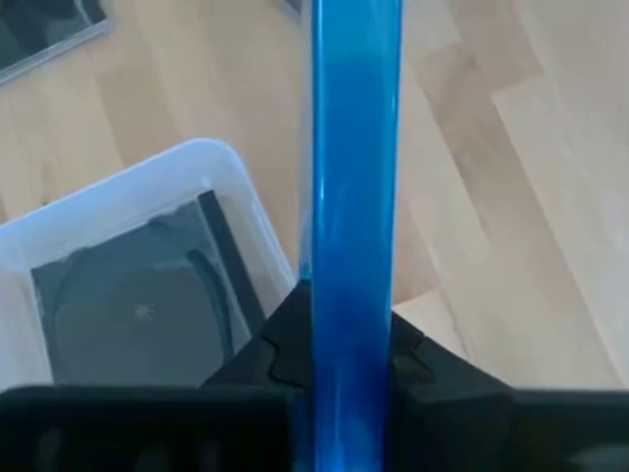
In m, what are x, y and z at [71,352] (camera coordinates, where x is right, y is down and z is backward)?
(-0.169, 0.081, -0.279)

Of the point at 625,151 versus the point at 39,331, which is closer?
the point at 39,331

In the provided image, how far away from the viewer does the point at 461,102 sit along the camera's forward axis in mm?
338

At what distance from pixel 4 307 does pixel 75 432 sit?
320 mm

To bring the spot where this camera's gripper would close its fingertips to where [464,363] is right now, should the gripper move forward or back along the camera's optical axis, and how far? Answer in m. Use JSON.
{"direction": "back", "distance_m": 0.045}

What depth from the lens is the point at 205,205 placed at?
303 mm

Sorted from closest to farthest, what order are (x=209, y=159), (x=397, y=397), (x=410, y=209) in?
(x=397, y=397) < (x=209, y=159) < (x=410, y=209)

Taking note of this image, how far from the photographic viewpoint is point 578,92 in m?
0.35

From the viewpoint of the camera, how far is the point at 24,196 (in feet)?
0.99

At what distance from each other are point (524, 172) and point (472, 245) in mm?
71

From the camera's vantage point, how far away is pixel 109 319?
0.933ft

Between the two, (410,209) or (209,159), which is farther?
(410,209)

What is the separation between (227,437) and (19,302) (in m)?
0.32

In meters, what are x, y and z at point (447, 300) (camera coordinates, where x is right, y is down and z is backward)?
(0.095, 0.047, -0.314)

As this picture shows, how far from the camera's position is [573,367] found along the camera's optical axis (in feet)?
1.03

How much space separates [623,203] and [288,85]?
0.879ft

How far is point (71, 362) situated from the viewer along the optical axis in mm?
278

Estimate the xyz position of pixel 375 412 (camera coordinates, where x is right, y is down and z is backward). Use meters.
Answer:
(0.008, 0.025, -0.060)

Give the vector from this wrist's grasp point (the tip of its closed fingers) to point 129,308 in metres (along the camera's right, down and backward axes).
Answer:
(-0.132, 0.032, -0.177)

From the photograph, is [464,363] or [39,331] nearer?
[464,363]

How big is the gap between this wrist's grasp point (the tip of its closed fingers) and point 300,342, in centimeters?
4.0

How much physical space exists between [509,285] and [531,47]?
0.626 ft

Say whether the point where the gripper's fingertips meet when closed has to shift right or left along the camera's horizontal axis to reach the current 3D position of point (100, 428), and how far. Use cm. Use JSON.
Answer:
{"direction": "left", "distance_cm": 1.9}

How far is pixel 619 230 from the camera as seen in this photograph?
33.2cm

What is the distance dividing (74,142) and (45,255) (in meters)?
0.09

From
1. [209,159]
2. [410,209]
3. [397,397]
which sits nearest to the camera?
[397,397]

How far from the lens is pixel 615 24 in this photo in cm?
35.9
